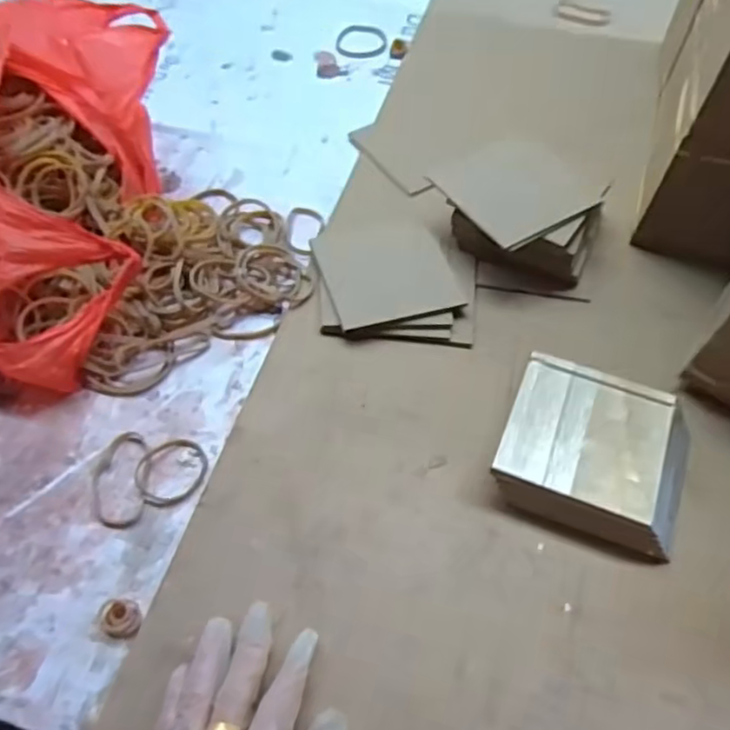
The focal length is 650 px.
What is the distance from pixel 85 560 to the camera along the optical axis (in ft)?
1.33

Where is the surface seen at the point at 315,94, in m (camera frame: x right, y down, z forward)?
(-0.060, -0.290, 0.741)

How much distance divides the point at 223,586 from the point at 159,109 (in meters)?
0.54

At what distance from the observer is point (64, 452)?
450mm

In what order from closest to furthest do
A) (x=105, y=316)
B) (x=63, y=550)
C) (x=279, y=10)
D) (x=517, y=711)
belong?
(x=517, y=711) → (x=63, y=550) → (x=105, y=316) → (x=279, y=10)

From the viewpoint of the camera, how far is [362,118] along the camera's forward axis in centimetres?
71.5

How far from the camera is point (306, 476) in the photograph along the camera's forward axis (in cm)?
44.8

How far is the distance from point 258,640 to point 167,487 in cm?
13.0

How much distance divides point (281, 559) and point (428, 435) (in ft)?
0.47

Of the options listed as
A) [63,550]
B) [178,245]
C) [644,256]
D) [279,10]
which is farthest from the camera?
[279,10]

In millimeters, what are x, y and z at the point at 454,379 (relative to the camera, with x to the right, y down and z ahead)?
(68, 15, 517)

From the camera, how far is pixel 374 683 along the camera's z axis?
1.220ft

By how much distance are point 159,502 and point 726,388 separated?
414mm

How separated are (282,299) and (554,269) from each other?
0.23 m

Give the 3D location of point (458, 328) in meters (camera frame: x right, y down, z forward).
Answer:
(0.073, -0.025, 0.542)

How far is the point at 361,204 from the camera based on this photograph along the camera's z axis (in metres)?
0.63

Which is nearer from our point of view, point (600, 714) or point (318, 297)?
point (600, 714)

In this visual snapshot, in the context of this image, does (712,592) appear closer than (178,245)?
Yes

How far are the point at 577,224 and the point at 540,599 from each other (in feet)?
1.01

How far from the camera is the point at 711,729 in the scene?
364 mm

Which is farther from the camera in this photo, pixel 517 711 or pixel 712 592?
pixel 712 592

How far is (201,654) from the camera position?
35.7 centimetres

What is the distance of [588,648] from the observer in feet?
1.29
